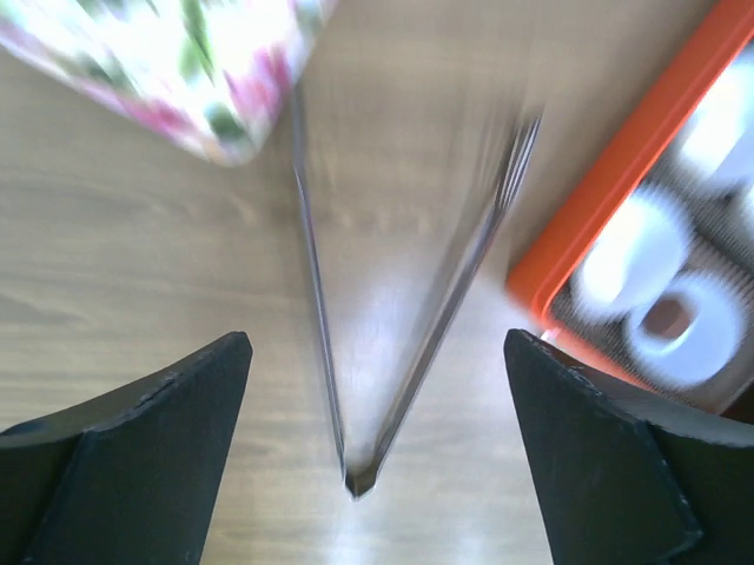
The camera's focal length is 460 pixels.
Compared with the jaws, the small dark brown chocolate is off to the right.
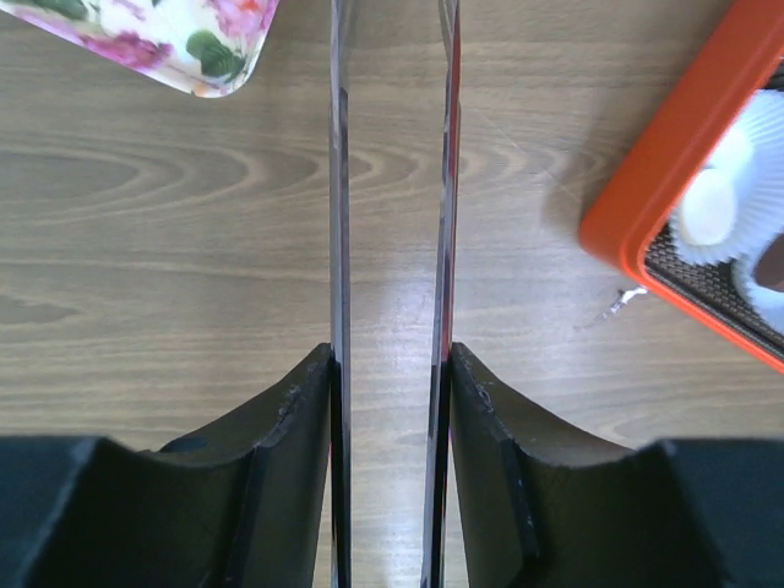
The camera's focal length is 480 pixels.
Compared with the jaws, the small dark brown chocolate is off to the right.
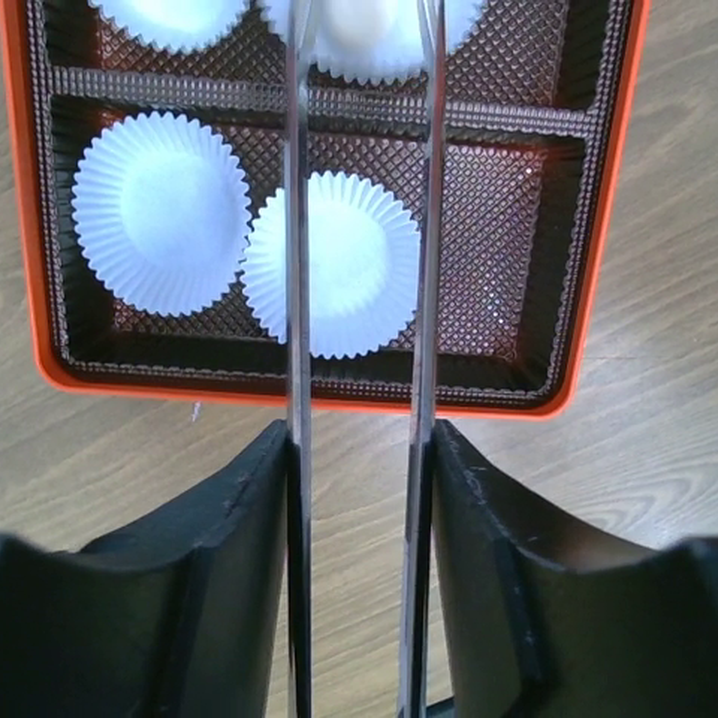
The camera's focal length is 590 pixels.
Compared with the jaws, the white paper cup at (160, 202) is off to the left.
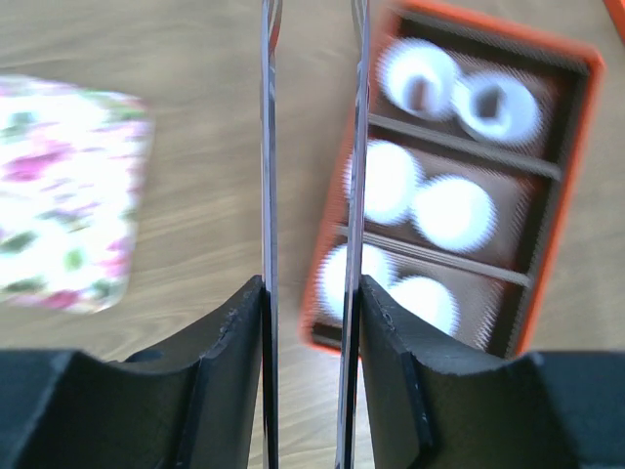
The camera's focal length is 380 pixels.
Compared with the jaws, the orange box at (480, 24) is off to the right.
